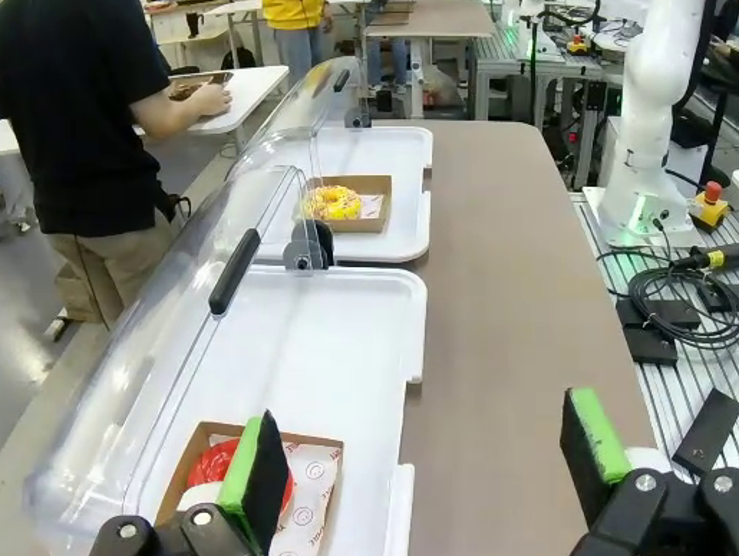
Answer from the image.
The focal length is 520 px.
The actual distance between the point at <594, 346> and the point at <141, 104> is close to 848 mm.
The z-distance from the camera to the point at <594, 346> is 563 mm.
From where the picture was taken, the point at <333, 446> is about 450 mm away.
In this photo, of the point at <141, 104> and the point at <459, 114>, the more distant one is the point at <459, 114>.
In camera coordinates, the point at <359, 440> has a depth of 473 mm.
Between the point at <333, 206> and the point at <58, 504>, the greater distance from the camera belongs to the point at <333, 206>.
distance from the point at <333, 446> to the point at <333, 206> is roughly 409 mm
